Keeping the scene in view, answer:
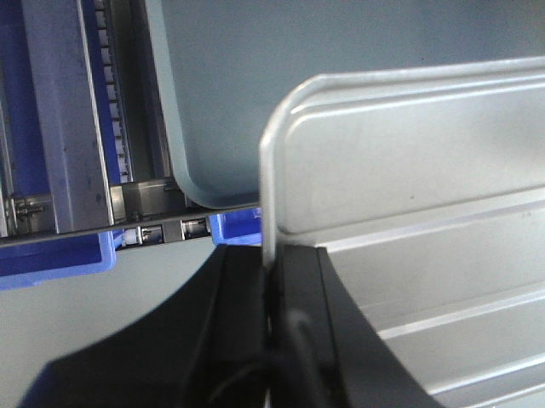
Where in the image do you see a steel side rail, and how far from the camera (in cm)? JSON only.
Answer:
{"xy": [64, 119], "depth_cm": 27.9}

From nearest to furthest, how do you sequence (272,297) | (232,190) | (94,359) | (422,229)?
(94,359) < (272,297) < (422,229) < (232,190)

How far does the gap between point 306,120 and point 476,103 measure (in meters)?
0.065

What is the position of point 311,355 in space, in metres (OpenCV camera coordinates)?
(0.008, 0.029, 0.071)

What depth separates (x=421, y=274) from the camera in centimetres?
16.1

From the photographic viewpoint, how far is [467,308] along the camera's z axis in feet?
0.564

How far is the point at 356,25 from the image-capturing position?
13.23 inches

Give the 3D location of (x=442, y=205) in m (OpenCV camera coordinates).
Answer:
(0.066, 0.007, 0.155)

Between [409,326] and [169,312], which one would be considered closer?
[169,312]

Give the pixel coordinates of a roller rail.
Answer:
[111,102]

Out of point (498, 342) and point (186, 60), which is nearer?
point (498, 342)

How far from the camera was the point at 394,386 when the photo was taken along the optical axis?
0.061 m

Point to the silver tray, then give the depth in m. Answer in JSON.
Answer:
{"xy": [409, 188], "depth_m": 0.149}

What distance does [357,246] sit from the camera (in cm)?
14.5

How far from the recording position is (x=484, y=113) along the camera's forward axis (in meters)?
0.151

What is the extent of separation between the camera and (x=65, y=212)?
0.915 ft

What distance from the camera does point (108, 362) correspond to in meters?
0.062

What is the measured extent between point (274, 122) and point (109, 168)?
197mm

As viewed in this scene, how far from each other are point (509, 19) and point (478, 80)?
27.1 centimetres
